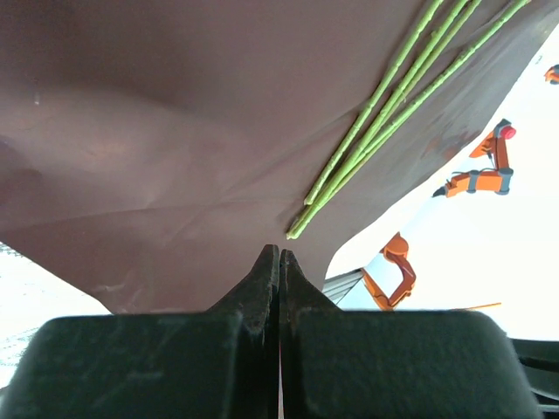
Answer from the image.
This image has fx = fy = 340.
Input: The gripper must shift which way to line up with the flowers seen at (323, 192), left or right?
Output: right
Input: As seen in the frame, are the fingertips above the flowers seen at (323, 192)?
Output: no
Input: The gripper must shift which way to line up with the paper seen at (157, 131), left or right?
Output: left
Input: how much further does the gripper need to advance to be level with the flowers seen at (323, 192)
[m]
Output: about 0.113 m
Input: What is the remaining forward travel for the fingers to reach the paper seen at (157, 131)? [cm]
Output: about 3.1 cm
